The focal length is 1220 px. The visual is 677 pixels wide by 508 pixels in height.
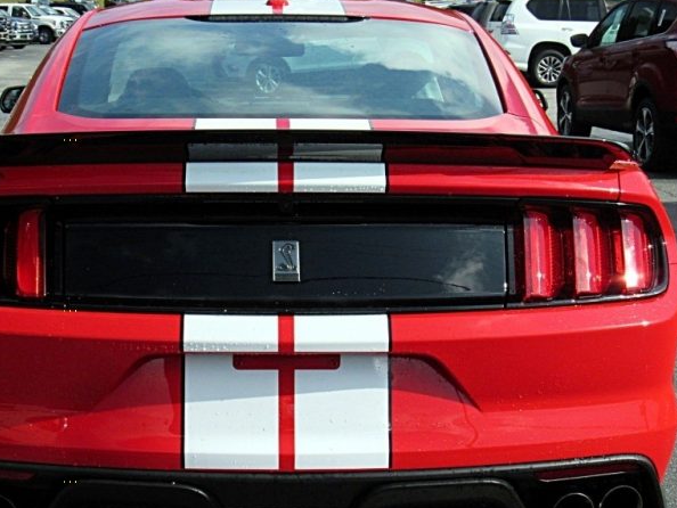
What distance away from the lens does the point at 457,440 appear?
8.92 feet

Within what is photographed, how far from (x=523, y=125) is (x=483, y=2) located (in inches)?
975

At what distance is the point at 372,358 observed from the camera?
8.89ft

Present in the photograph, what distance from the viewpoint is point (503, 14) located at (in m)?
25.8

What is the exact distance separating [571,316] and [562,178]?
0.32 m

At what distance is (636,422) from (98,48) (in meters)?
2.14

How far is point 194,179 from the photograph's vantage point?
2728mm

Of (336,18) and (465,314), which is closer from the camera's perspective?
(465,314)

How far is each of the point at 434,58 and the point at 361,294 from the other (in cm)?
144

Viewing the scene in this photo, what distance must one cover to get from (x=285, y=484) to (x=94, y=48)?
191cm

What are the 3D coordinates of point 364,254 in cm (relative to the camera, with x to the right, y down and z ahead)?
(6, 0, 279)

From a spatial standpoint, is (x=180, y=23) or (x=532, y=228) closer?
(x=532, y=228)

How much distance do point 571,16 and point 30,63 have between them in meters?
15.8

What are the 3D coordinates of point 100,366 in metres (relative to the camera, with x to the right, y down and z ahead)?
(-0.53, 0.25, 2.69)

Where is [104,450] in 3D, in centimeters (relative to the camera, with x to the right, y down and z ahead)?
(-52, 43, 267)

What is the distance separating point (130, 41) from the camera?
397cm

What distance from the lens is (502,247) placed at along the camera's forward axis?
284 cm

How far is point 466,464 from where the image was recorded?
2718 millimetres

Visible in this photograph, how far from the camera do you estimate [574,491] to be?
2.83 m

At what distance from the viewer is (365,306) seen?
2745 mm
